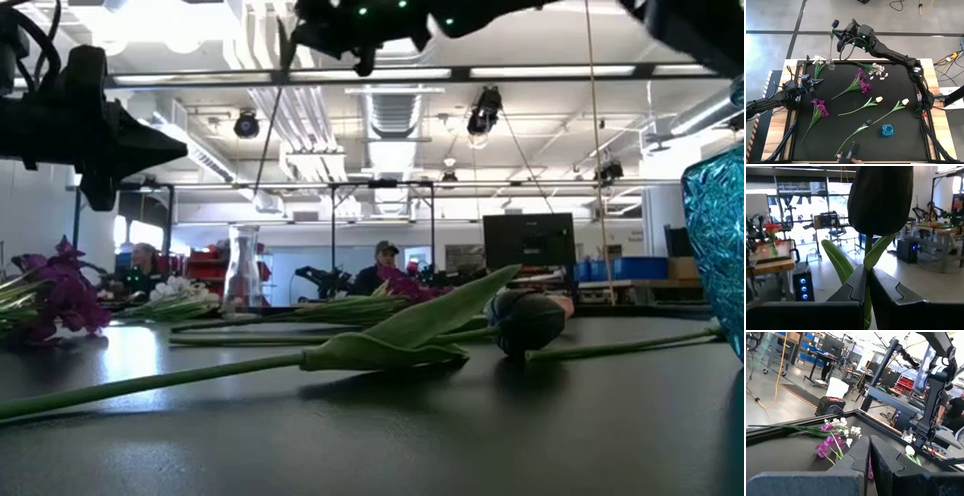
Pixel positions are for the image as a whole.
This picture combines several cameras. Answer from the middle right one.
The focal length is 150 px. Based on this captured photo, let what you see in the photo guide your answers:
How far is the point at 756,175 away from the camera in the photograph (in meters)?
4.249

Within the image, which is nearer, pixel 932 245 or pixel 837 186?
pixel 932 245

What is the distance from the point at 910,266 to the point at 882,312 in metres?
3.298

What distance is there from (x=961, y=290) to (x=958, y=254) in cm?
111.5

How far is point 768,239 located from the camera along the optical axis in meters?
2.224

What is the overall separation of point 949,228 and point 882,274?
10.105ft

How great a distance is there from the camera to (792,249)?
1.618 meters

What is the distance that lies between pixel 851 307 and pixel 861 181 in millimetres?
81

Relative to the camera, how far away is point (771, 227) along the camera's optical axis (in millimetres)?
1466

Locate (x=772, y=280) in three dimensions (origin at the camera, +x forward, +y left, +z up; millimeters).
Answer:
(2471, 1376, -553)

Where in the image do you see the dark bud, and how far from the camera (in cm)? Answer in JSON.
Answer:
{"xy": [880, 197], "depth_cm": 8.9}

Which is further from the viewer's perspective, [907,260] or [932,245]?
[907,260]

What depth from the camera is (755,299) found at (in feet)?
6.544

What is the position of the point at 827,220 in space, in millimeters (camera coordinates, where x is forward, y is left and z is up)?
(3936, 733, 723)

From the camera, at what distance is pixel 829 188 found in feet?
15.738

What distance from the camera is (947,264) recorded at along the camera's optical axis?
120.40 inches

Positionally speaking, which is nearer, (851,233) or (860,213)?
(860,213)

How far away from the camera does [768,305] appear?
0.034m
